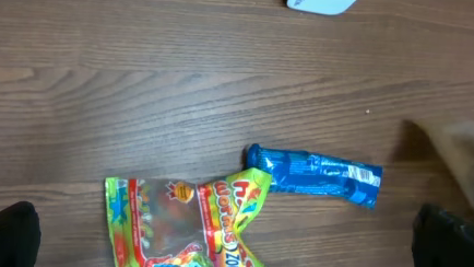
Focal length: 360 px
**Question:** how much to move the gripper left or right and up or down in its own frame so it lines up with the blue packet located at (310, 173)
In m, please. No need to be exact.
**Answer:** 0.11 right and 0.19 down

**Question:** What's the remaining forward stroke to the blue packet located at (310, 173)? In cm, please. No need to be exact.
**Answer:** 27

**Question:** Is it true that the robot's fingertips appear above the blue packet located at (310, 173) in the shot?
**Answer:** no

